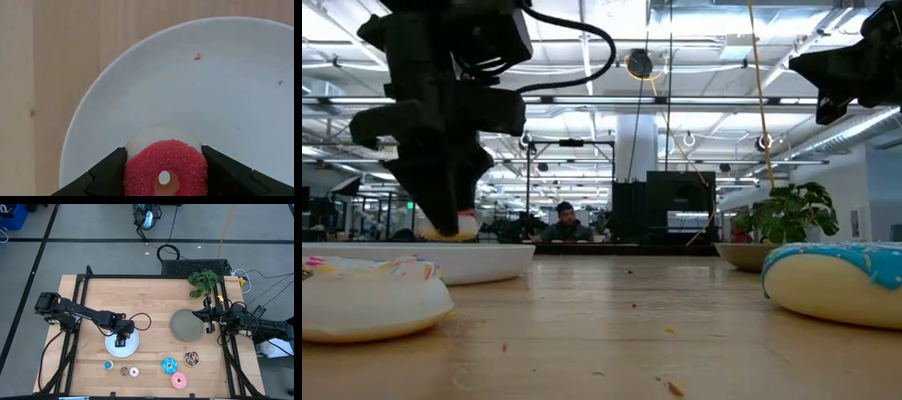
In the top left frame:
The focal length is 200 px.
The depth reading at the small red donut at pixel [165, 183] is 8.9 cm.
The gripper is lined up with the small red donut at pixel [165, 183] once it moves 0.0 cm to the right and 0.3 cm down.
